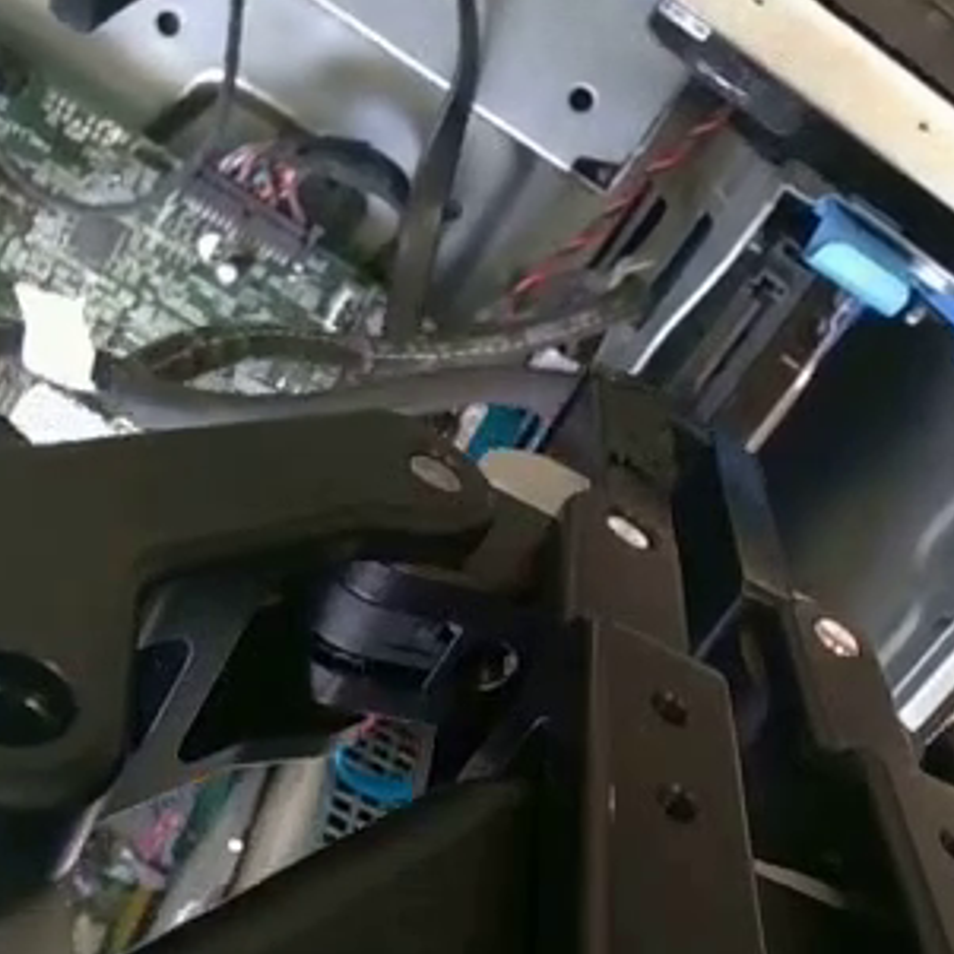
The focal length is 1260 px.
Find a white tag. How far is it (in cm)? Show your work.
Position in the image: (55, 321)
Opposite edges: (51, 292), (63, 383)
Span in pixels = √((63 - 51)² + (383 - 292)²) = 92 px
Physical span ≈ 1.6 cm
Depth = focal length × physical span / span in pixels = 1260 × 1.6 / 92 = 21.9 cm
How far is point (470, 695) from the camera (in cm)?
10.9
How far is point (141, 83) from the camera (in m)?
0.313
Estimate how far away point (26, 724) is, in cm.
7.0
